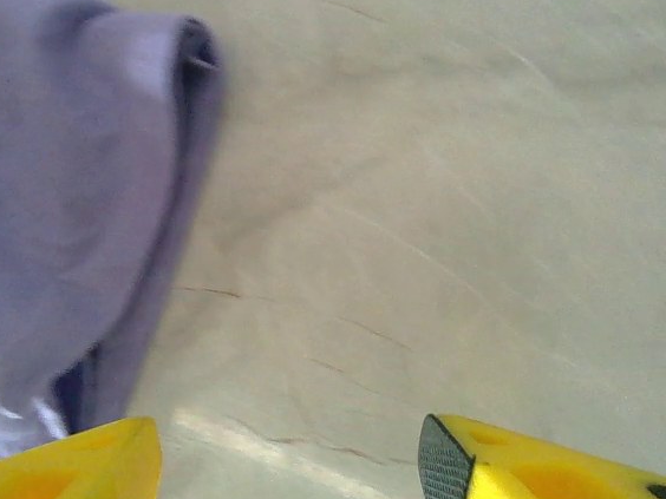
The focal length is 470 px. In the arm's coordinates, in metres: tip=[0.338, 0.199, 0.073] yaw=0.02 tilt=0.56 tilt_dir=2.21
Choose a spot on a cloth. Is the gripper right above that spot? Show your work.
Cloth: pixel (64, 107)
Going straight down, the gripper lands at: (352, 374)
Offset right in the image ≈ -0.105 m
Offset up in the image ≈ 0.095 m
Image right, in the arm's axes = (cos(yaw), sin(yaw)) = (cos(0.02), sin(0.02)) = (1.000, 0.020)
Image up, in the arm's axes = (-sin(yaw), cos(yaw)) = (-0.020, 1.000)
Move = offset right × image right + offset up × image up = -0.105 × (1.000, 0.020) + 0.095 × (-0.020, 1.000) = (-0.107, 0.093) m
New position = tip + move = (0.338, 0.199) + (-0.107, 0.093) = (0.231, 0.292) m
Distance to move = √((-0.107)² + 0.093²) = 0.142 m
Lined up (within 0.02 m)? 0.142 ≥ 0.02, so no
